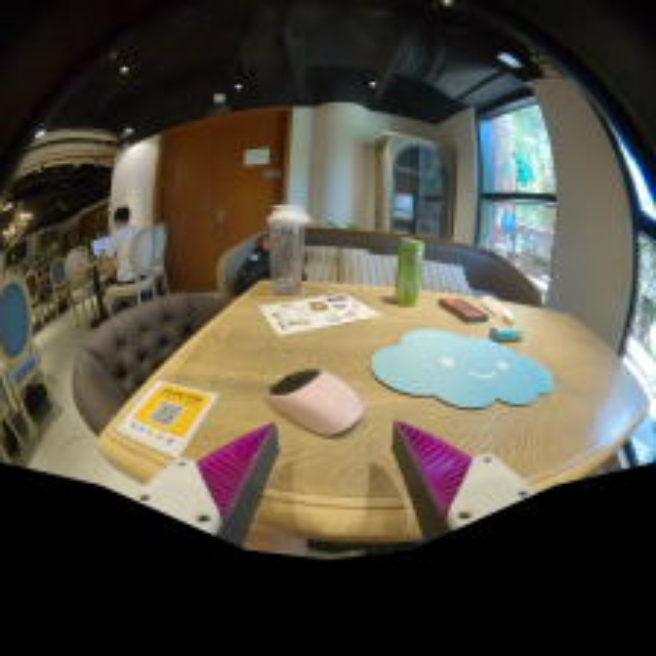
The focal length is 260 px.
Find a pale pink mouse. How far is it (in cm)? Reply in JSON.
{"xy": [317, 399], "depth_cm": 24.0}
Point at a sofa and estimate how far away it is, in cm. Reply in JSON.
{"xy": [352, 265], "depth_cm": 138.9}
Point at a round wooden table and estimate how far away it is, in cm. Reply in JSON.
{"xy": [352, 440], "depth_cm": 22.5}
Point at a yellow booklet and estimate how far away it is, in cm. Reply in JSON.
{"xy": [168, 417], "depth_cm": 22.8}
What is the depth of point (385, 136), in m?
2.126
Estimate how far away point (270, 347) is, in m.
0.383
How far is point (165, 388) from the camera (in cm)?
27.3
